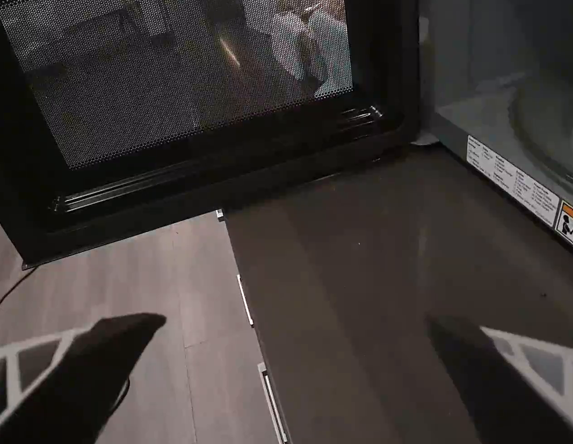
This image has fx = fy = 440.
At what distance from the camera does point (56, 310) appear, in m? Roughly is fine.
1.63 m.
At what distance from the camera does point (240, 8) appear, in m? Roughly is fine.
0.35 m.
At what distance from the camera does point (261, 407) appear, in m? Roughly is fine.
1.19 m.
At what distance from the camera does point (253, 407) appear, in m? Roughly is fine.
1.19 m.
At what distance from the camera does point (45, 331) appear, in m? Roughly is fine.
1.55 m.
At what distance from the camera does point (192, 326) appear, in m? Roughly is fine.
1.46 m.
